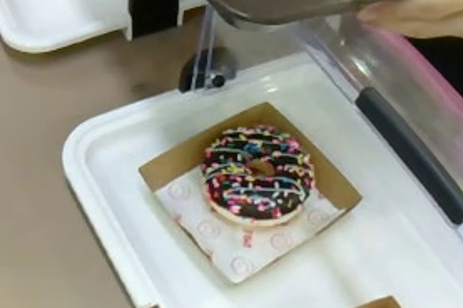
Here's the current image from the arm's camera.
What does the sprinkled chocolate donut at 258,171 measure across? A rough figure will do.

9 centimeters

